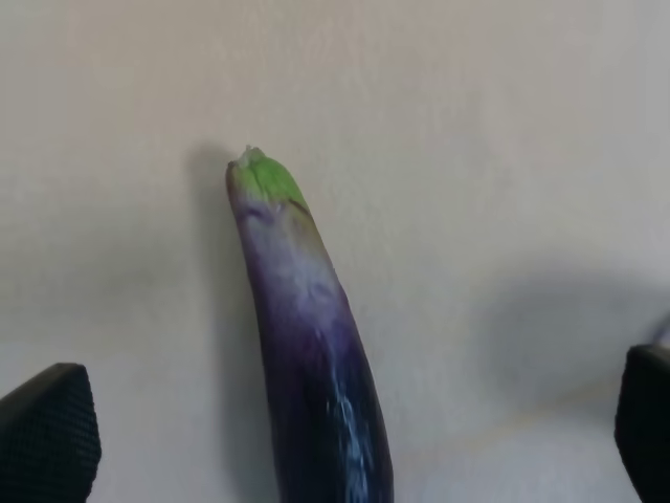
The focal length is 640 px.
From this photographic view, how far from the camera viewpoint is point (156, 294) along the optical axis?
0.25m

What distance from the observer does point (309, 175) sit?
0.25 metres

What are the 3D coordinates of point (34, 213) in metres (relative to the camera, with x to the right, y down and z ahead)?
(-0.115, -0.015, 0.243)

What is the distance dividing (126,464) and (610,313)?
206 mm

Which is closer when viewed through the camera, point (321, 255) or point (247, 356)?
point (321, 255)

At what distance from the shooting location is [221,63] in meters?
0.24

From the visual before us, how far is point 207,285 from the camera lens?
252 mm

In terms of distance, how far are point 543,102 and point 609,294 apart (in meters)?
0.08

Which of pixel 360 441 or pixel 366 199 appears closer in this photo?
pixel 360 441

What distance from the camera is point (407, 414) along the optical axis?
0.26 m

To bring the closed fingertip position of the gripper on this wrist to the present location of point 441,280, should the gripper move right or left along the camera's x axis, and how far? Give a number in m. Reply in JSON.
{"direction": "right", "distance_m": 0.038}

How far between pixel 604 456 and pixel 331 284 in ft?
0.47

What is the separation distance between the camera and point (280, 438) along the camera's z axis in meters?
0.23

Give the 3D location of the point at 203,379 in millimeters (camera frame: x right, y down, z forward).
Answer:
(-54, 50, 255)

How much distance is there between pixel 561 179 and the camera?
260 mm

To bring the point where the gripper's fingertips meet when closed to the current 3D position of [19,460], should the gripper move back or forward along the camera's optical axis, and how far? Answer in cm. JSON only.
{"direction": "back", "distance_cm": 2.6}

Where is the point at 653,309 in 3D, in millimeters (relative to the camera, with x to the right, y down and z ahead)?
(131, 24, 268)

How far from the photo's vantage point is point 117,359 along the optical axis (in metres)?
0.25

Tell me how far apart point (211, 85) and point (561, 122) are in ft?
0.46

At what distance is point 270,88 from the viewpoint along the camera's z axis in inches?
9.71

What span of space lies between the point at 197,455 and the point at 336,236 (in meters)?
0.10

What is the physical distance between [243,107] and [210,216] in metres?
0.04

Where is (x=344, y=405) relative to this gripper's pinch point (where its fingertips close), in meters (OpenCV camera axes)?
(-0.001, 0.024, 0.100)

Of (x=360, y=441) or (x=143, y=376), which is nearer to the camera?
(x=360, y=441)

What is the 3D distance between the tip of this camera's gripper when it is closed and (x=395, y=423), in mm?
151
